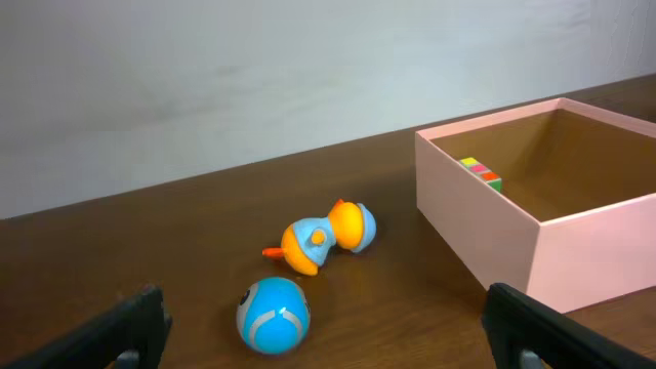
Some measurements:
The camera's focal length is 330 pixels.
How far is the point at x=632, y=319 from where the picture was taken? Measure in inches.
9.9 inches.

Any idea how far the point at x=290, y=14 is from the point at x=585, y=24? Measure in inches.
21.9 inches.

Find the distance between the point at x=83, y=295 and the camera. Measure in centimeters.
38.0 centimeters.

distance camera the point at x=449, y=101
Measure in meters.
0.644 meters.

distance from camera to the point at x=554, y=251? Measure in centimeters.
22.2 centimeters.

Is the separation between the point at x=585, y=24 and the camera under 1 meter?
Yes.

